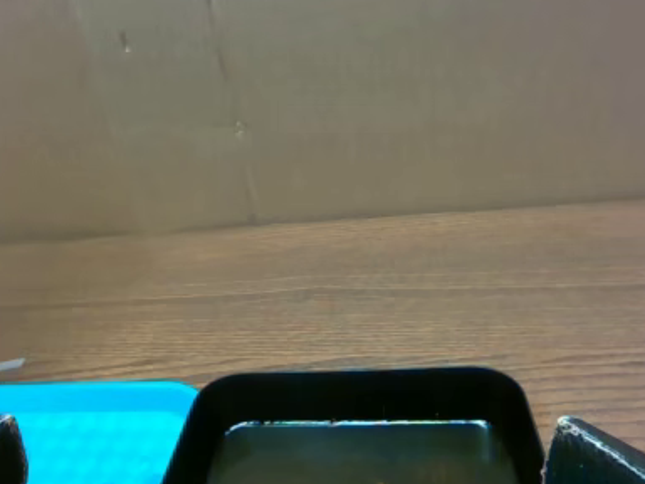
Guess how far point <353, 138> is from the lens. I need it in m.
0.586 metres
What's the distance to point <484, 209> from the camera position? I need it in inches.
24.1 inches
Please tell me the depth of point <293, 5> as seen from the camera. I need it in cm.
52.7 centimetres
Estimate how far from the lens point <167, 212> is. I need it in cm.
65.2 centimetres
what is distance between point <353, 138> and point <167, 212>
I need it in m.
0.243 metres
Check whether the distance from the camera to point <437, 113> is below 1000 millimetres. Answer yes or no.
yes
